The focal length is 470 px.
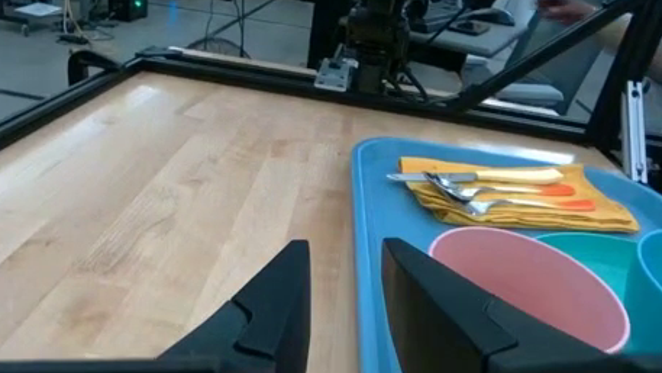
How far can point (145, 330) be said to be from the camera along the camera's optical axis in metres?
0.288

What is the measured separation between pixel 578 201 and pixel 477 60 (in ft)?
1.753

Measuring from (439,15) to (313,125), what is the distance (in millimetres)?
619

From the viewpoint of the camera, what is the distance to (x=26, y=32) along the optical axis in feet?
11.785

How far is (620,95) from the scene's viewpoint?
0.667m

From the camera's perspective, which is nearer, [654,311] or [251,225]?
[654,311]

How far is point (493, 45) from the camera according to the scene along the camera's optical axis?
0.992 m

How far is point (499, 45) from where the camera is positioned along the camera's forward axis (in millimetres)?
1002

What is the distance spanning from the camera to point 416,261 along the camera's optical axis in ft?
0.307

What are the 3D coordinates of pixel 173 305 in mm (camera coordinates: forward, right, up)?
(310, -106, -80)

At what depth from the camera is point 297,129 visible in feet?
2.006

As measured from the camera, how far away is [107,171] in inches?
17.50

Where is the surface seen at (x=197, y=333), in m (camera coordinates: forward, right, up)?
(0.065, -0.019, -0.020)

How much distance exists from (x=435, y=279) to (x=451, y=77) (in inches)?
37.45

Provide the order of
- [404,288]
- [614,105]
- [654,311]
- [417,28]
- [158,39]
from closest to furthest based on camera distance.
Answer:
[404,288], [654,311], [614,105], [417,28], [158,39]

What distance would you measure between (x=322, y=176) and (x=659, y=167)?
477 millimetres

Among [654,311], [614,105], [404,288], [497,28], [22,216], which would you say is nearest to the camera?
[404,288]

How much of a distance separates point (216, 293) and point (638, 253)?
0.858 feet

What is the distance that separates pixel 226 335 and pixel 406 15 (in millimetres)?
685

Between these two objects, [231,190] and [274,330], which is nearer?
[274,330]

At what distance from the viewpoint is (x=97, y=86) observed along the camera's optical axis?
0.616 m

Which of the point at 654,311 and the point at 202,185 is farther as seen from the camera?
the point at 202,185

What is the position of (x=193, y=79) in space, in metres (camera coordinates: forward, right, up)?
(0.735, -0.222, 0.172)
